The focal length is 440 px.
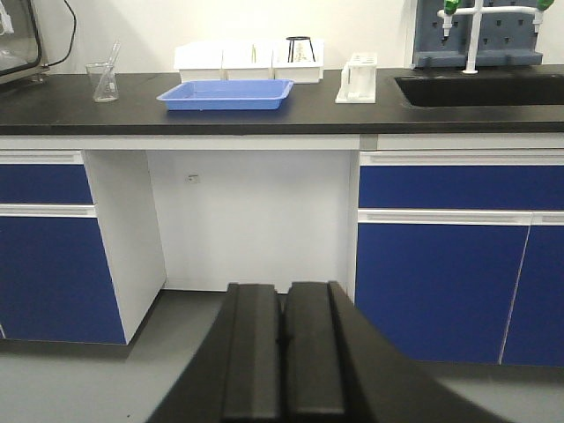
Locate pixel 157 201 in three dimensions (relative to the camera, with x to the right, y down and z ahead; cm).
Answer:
(-43.3, 0.8, 151.0)

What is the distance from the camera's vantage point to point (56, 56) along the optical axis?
1.72m

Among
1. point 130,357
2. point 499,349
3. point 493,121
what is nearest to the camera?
point 493,121

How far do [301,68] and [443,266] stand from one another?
71.9cm

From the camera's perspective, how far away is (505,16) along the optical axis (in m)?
1.46

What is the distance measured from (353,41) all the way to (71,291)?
1233mm

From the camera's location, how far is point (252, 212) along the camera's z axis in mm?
1487

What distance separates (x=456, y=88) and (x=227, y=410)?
148.6 centimetres

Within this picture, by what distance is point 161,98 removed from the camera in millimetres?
1102

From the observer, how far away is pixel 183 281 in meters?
1.64

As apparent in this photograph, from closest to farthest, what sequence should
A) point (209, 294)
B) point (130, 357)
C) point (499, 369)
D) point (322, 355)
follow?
point (322, 355)
point (499, 369)
point (130, 357)
point (209, 294)

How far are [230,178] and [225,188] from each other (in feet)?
0.14

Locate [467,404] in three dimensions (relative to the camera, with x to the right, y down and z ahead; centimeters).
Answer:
(2.9, 3.2, 6.8)

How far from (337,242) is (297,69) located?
23.24 inches

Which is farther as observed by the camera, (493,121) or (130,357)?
(130,357)

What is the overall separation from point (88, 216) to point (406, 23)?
120.7 cm

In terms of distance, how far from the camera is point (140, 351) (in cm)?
141.0

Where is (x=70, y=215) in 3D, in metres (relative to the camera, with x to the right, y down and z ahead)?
(-0.553, 0.043, 1.143)

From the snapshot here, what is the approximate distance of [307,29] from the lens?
1.57 metres

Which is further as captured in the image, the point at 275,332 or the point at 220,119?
the point at 220,119

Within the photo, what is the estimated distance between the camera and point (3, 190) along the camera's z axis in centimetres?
113.1

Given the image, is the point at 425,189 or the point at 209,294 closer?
the point at 425,189

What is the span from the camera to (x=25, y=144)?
1.06 metres
